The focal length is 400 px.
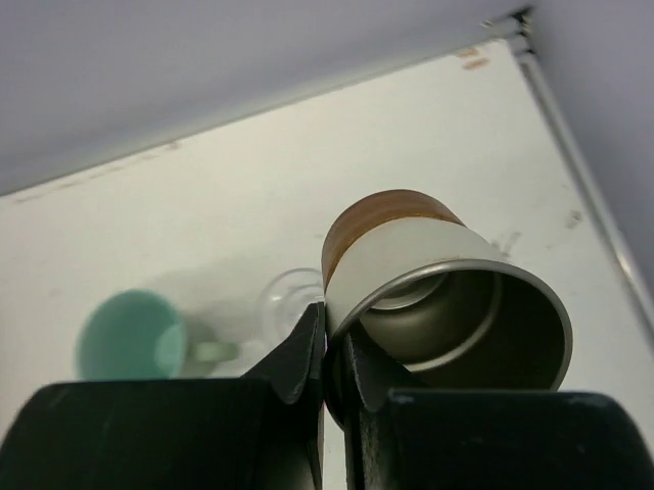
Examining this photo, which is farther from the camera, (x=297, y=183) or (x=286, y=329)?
(x=297, y=183)

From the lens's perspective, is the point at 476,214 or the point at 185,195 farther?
the point at 185,195

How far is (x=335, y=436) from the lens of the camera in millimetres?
409

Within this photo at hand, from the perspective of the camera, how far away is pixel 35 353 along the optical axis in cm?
48.0

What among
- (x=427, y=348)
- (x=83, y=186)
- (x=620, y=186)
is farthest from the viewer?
(x=83, y=186)

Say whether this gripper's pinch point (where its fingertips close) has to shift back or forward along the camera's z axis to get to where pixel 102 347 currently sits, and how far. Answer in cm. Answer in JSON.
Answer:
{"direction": "forward", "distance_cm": 22.8}

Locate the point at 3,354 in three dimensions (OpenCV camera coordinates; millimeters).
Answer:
(-406, 127, 486)

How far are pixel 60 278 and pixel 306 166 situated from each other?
1.114ft

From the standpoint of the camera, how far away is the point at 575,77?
466 mm

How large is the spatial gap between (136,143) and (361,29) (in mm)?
330

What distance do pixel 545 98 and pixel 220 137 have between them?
0.402m

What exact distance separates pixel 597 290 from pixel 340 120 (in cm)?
34.3

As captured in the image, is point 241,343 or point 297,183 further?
point 297,183

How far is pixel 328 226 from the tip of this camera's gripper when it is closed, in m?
0.321

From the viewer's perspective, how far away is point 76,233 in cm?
51.5

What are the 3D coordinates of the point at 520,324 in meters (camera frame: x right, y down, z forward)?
(0.066, 0.026, 0.143)

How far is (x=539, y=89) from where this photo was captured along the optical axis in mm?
476

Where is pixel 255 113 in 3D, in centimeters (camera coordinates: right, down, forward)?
(-10.3, -18.0, 52.4)

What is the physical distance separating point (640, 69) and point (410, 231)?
1.304 ft

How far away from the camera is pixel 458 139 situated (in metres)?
0.471

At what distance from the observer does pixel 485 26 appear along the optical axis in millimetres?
515

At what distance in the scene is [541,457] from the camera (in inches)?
1.19

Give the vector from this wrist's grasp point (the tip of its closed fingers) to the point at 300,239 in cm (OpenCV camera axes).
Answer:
(-3.8, -3.2, 31.7)

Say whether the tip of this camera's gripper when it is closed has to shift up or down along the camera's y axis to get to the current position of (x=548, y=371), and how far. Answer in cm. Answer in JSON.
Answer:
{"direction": "down", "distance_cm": 2.1}

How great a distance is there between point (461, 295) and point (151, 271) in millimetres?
419

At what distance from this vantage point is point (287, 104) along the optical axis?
519mm

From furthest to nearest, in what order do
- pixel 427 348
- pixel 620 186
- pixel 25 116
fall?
1. pixel 25 116
2. pixel 620 186
3. pixel 427 348
